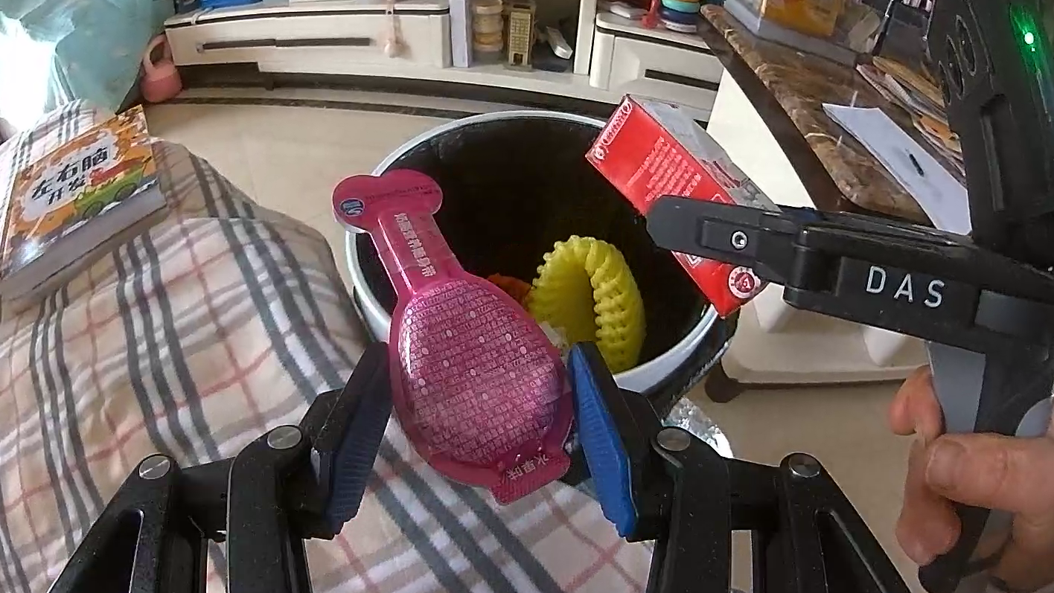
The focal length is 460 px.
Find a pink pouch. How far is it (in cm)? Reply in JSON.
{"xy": [478, 380], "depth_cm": 10.6}
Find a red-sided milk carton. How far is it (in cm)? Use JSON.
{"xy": [672, 185], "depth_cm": 15.2}
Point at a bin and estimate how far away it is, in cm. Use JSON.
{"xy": [665, 373], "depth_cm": 18.0}
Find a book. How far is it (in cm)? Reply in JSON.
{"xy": [84, 202], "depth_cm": 24.5}
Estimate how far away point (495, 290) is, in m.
0.123
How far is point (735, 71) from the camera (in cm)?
67.2
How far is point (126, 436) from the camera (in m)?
0.152
